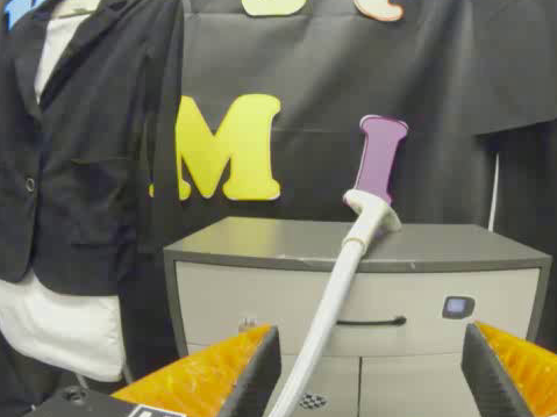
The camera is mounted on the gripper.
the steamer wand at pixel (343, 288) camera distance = 0.411 m
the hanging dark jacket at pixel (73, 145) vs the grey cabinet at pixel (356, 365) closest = the grey cabinet
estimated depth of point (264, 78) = 0.993 m
